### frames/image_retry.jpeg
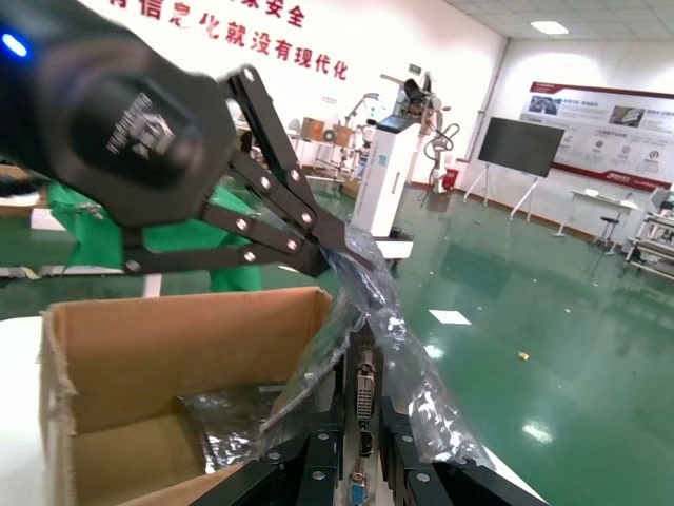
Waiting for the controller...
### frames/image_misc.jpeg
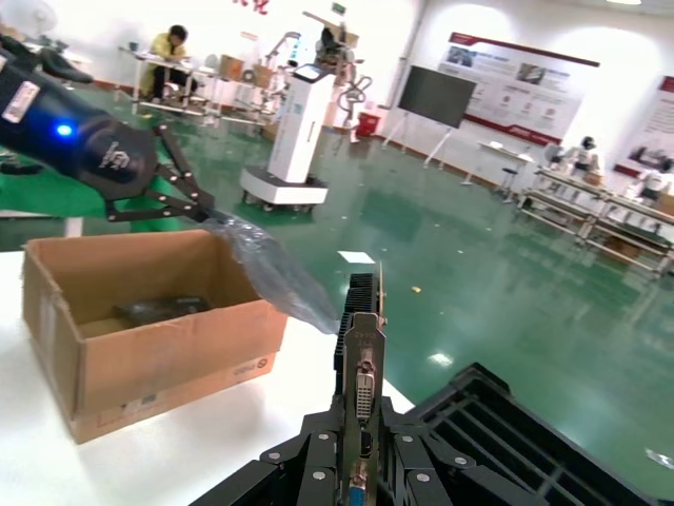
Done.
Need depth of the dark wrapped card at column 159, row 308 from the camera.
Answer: around 0.74 meters
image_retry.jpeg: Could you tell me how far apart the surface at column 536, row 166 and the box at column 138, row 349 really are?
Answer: around 7.20 meters
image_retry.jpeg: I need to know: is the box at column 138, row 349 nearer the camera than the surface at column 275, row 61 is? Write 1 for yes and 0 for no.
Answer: 1
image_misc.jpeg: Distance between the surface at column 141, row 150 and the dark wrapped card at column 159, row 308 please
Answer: around 0.41 meters
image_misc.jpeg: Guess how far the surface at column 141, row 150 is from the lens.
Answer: around 0.40 meters
